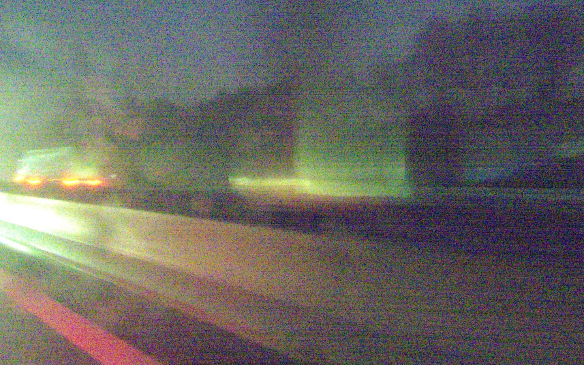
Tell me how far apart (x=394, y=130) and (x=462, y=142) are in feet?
15.3

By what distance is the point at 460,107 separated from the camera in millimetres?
29499

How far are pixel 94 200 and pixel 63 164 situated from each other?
32201mm

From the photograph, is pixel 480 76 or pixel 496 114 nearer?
pixel 496 114

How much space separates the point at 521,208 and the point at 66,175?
41.3m

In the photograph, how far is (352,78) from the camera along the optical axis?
13.8 feet

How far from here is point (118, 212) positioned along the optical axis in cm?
968

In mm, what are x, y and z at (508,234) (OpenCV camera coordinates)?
(2249, 524, 4194)

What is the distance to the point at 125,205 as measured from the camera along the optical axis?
9.59 meters

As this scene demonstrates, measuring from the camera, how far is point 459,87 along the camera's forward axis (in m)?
28.7

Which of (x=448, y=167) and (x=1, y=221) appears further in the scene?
(x=448, y=167)

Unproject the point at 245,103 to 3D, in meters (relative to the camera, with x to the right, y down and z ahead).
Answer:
(-5.35, -8.73, 44.18)

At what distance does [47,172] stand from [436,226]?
150 feet

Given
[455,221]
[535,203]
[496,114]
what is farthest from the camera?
[496,114]

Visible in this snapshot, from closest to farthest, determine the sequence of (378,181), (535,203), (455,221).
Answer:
(535,203) → (455,221) → (378,181)

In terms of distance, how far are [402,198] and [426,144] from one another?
174 inches

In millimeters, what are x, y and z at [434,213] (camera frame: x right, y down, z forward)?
(1711, 356, 4824)

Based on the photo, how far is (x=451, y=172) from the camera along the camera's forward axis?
27756mm

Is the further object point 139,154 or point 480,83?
point 139,154

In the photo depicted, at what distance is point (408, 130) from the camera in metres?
28.9

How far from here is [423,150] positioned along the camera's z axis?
28.5m

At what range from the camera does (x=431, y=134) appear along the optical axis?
92.6ft

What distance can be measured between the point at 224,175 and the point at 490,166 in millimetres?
25422
